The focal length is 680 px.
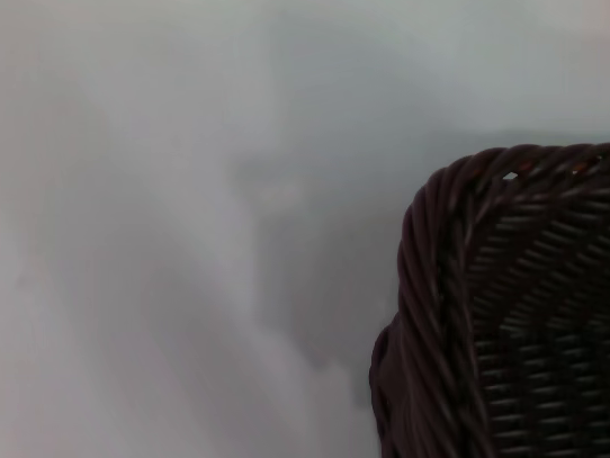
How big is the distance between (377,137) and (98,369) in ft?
0.48

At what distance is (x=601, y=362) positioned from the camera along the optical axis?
281 mm

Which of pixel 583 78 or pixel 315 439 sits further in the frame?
pixel 583 78

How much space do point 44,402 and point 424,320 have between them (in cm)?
12.5

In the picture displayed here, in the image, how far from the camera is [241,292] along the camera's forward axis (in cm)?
25.0

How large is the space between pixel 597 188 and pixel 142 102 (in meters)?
0.17

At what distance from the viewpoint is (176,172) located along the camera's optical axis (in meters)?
0.26

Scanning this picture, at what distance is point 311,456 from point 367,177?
0.370ft

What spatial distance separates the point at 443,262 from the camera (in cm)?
18.9

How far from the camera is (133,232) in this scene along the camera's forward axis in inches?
9.71

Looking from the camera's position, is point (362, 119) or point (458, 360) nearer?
point (458, 360)

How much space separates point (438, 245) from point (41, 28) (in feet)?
0.58

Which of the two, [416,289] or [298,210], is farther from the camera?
[298,210]

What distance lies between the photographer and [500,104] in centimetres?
31.6

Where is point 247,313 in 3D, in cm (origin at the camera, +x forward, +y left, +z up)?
(24.8, 2.1, -3.1)

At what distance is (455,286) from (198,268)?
0.331ft

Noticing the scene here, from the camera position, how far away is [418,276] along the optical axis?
0.19 metres

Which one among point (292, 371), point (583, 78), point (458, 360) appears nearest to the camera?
point (458, 360)

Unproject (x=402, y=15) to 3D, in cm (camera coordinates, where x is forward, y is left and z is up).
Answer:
(31.8, -4.4, 9.7)

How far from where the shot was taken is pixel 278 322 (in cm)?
25.1

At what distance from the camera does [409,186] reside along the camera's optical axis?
0.29 meters

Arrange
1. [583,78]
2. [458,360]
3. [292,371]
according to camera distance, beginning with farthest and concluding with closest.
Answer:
[583,78]
[292,371]
[458,360]

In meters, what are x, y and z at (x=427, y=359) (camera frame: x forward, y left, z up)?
(0.177, -0.031, -0.034)
